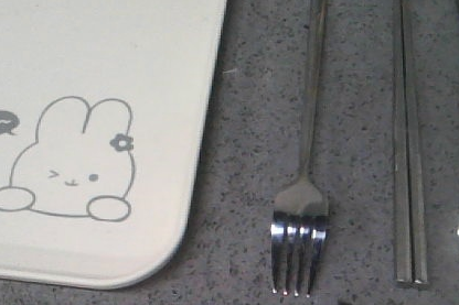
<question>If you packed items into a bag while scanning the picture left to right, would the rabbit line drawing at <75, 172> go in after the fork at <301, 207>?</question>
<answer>no</answer>
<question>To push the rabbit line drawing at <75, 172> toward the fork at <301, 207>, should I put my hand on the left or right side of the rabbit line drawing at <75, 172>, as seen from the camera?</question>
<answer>left</answer>
